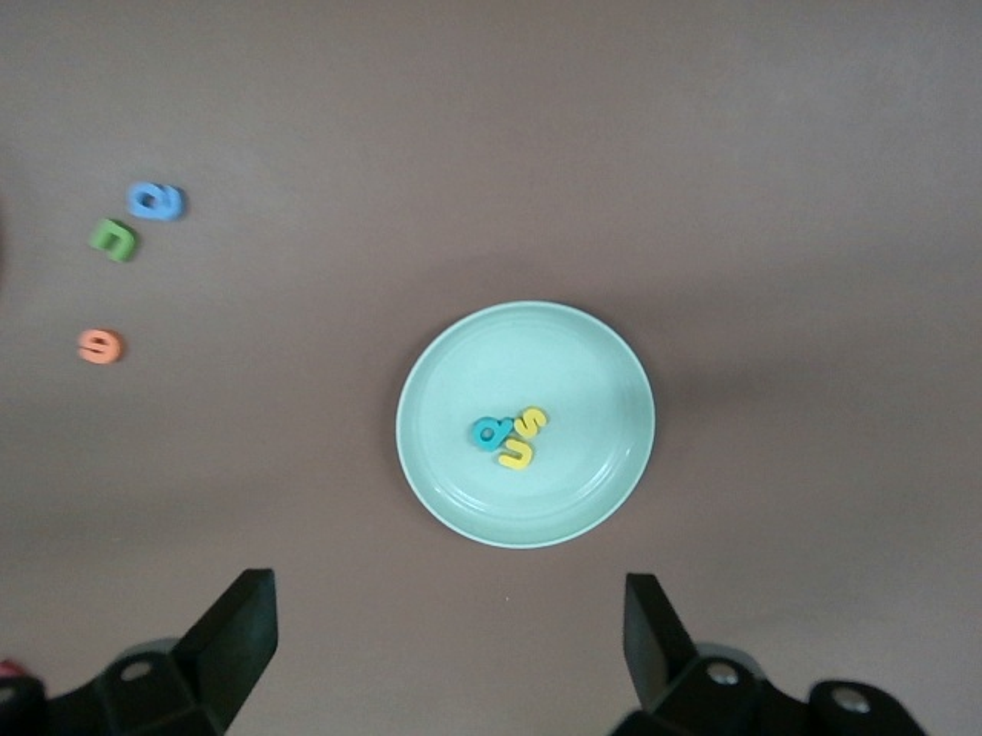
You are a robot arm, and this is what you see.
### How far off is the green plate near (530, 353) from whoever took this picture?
Looks like 46.1 centimeters.

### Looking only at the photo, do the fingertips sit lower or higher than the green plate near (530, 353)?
The fingertips are lower in the photo.

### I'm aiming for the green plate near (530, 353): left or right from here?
Right, no doubt.

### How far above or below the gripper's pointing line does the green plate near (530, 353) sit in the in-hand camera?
It's 3.8 centimeters up.

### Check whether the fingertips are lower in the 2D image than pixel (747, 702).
No.

